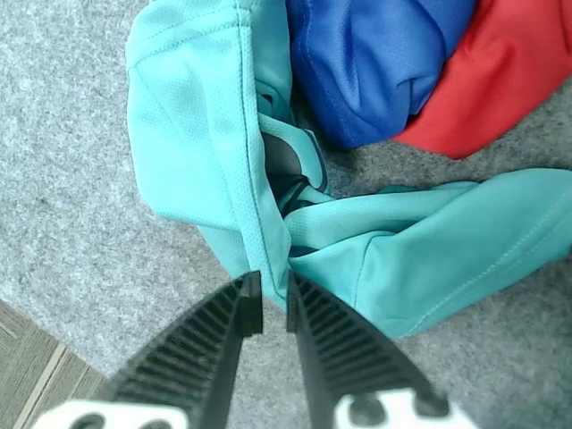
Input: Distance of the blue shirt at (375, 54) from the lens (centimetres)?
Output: ~15.8 centimetres
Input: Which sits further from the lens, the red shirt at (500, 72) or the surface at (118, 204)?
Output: the surface at (118, 204)
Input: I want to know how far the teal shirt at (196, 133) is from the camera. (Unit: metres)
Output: ~0.182 metres
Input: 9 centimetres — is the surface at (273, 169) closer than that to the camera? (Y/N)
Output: N
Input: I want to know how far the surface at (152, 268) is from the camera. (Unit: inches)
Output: ~10.0 inches
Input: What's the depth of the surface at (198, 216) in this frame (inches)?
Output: ~7.1 inches
